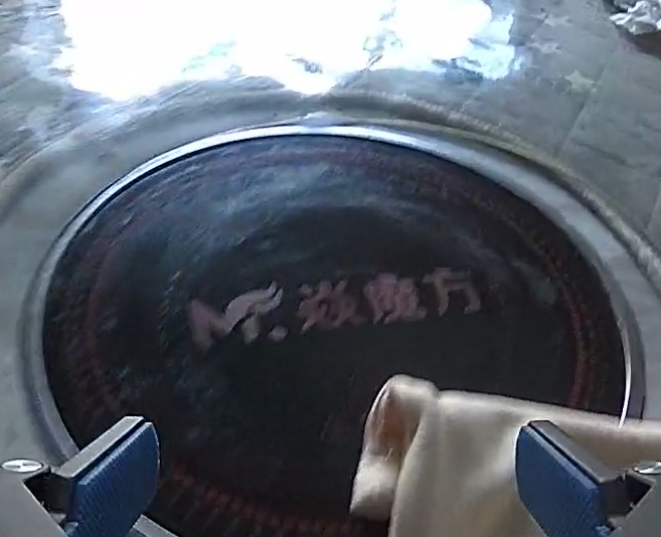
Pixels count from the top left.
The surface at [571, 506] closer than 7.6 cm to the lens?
No.
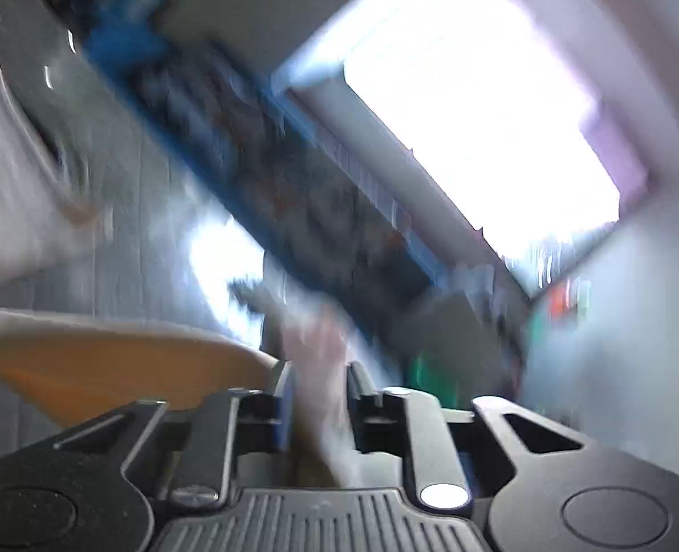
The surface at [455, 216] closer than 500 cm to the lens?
Yes.
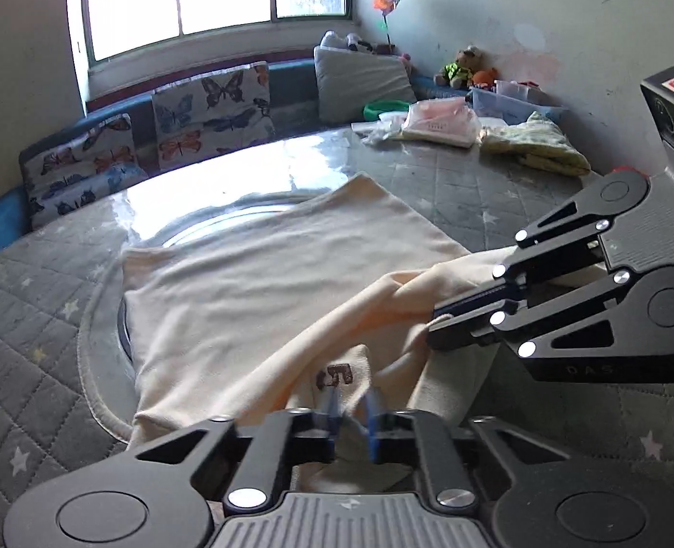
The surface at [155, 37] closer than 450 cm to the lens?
Yes.
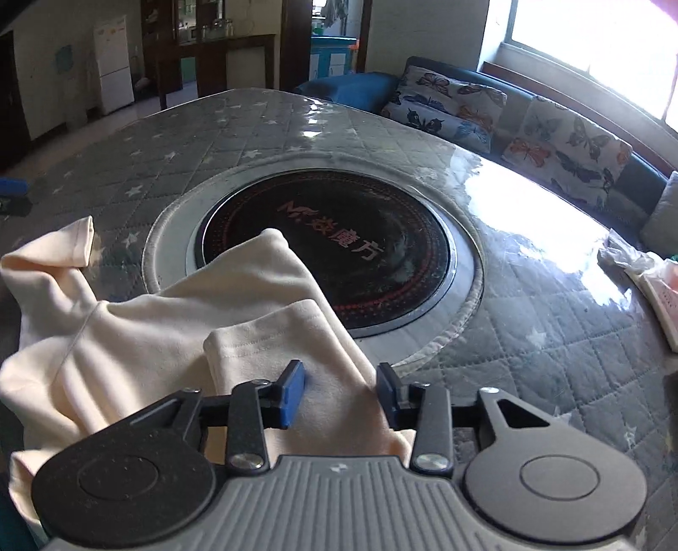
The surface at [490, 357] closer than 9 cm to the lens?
No.
